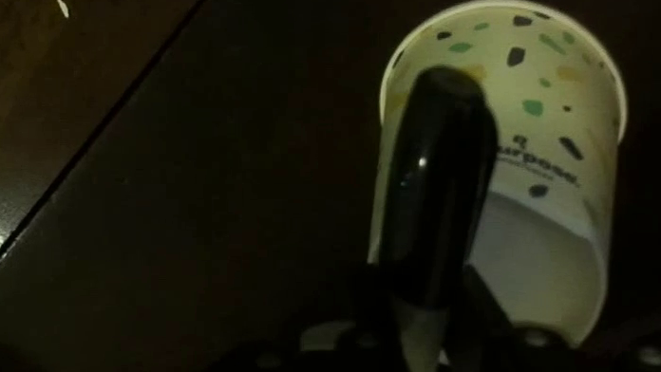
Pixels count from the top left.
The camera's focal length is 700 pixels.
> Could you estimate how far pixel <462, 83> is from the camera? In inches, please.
5.4 inches
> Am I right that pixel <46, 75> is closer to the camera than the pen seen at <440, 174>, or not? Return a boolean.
False
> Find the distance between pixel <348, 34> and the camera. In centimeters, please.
27.5 centimeters
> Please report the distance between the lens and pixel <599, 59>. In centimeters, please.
25.1 centimeters
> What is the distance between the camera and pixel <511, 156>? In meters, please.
0.188 meters
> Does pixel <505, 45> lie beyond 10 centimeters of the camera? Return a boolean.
True
